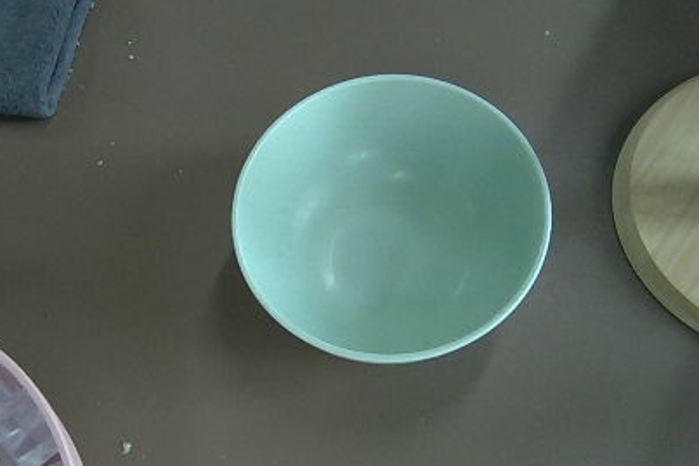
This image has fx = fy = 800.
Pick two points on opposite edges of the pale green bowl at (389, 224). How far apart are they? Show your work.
Actual size ~ 13.3 cm
Edges: (233, 218), (548, 218)
Size in the image = 548 - 233 = 315 px
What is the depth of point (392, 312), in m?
0.376
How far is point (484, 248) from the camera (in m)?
0.361
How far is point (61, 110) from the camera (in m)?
0.456
